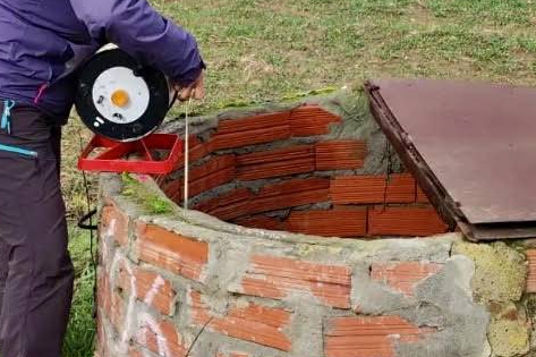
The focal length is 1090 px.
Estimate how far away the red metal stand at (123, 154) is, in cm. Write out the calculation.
Opposite edges: (80, 154), (182, 154)
Physical size ≈ 30.3 cm
Apparent size = 182 - 80 = 102 px
Depth = focal length · physical size / apparent size = 1090 · 30.3 / 102 = 323.8 cm
